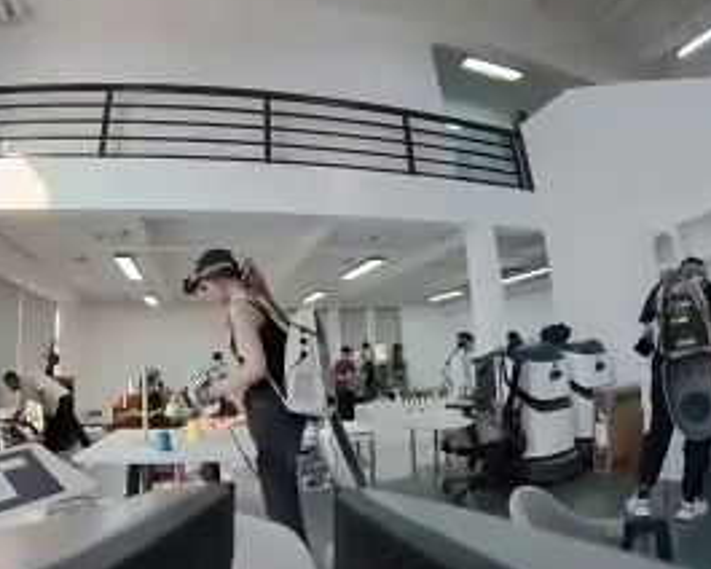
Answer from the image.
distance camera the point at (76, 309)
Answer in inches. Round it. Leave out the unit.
217
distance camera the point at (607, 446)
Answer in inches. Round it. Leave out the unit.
113
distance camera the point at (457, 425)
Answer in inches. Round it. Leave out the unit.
92
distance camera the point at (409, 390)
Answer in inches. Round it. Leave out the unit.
269
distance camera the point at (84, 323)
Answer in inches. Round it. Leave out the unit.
218
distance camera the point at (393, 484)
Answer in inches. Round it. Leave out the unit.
131
